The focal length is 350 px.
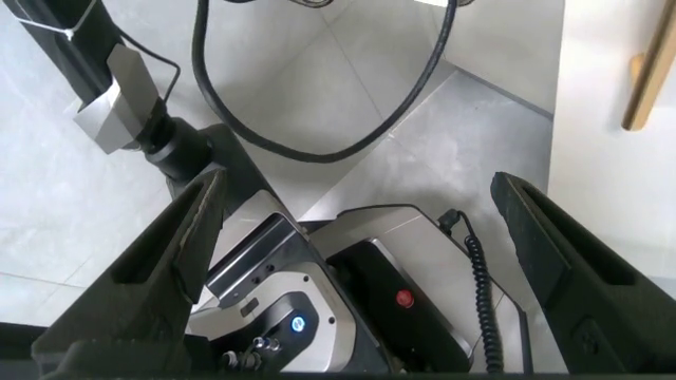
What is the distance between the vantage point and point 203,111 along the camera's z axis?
2.181 ft

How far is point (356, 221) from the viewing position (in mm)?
662

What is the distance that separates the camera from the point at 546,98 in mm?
704
